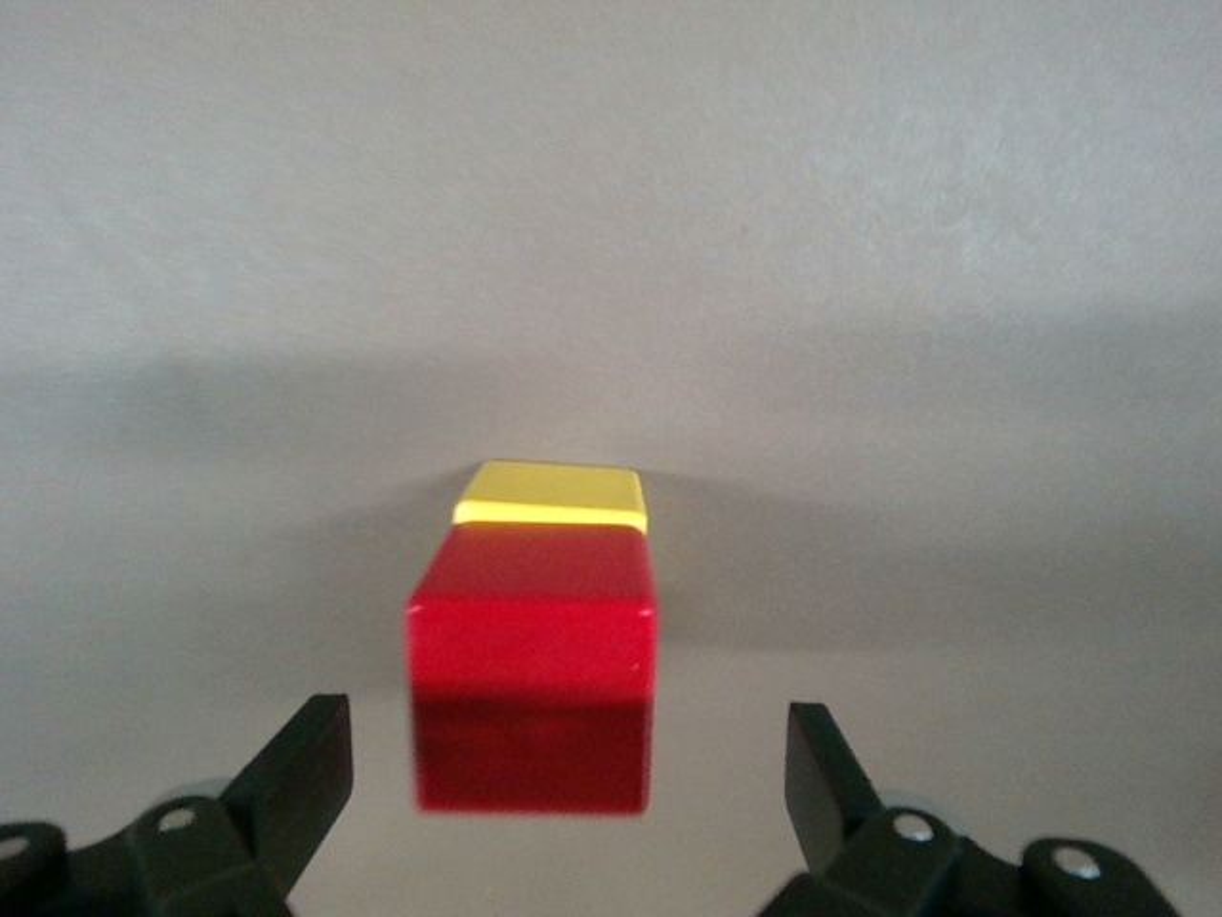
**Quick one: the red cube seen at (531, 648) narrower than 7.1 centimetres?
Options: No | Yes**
Yes

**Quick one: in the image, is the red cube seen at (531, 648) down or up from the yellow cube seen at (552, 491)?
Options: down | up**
down

